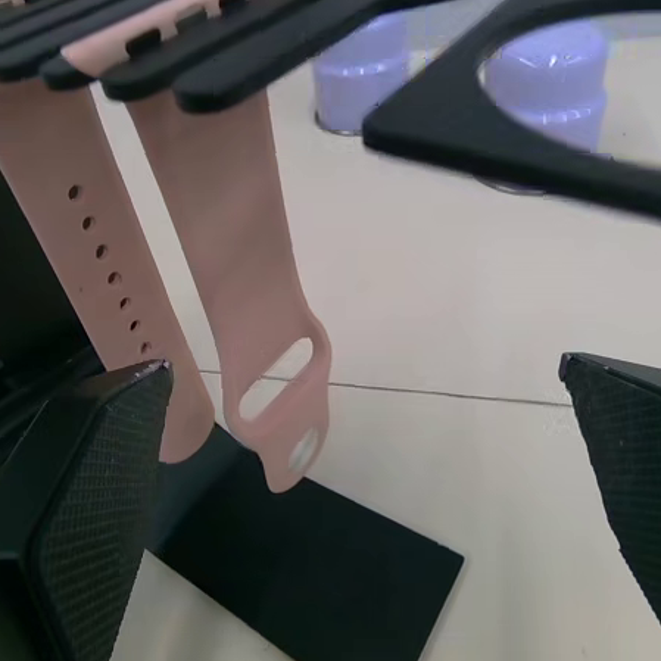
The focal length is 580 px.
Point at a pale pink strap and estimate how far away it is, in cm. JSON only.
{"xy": [44, 137], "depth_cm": 9.1}
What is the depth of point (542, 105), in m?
0.316
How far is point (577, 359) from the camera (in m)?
0.098
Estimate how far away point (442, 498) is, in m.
0.203
